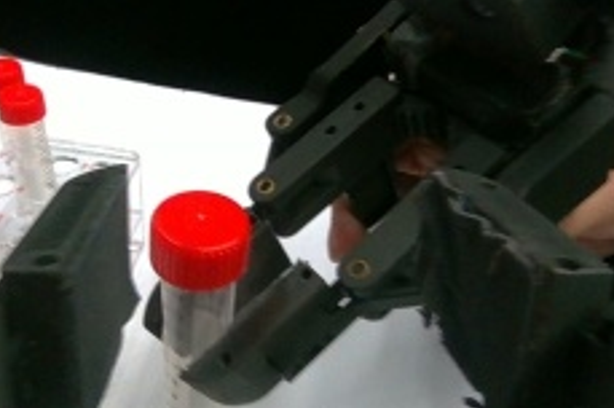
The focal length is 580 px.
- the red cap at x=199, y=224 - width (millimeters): 20
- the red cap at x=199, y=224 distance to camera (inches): 4.8
